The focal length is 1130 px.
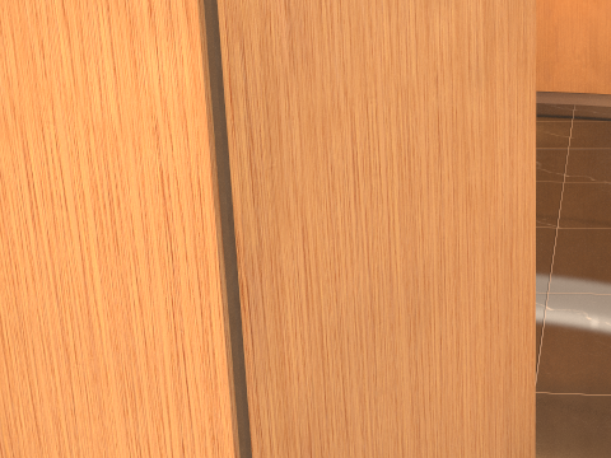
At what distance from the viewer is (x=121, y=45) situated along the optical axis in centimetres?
63

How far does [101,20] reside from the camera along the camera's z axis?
2.09 feet

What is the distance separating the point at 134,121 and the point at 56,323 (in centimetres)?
16

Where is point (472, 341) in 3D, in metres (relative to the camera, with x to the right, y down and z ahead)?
(0.13, 0.09, 0.88)

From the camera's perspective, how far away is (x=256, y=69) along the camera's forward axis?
62 cm

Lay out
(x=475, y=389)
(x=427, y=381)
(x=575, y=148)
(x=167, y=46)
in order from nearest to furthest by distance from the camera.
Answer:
(x=167, y=46), (x=427, y=381), (x=475, y=389), (x=575, y=148)

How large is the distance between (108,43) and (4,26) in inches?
3.3

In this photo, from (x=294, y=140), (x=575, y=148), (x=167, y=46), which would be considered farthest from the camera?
(x=575, y=148)

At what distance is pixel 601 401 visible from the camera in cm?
339

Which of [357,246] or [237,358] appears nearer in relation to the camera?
[237,358]

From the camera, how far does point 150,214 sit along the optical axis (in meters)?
0.65

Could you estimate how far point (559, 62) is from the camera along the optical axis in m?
8.83

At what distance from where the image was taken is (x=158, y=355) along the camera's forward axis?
2.22 feet

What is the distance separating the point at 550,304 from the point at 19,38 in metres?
3.79

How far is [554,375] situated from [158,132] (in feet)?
10.3

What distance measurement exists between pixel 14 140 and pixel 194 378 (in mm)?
184

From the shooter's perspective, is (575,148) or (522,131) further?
(575,148)

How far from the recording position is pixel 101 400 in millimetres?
718

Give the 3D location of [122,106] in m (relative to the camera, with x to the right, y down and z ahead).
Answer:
(-0.10, -0.07, 0.64)

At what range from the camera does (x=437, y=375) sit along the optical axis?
837 mm

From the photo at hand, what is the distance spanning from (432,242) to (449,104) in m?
0.10

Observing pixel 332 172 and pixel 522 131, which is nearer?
pixel 332 172

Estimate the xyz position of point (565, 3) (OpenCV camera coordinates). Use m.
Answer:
(2.02, -1.75, 8.68)
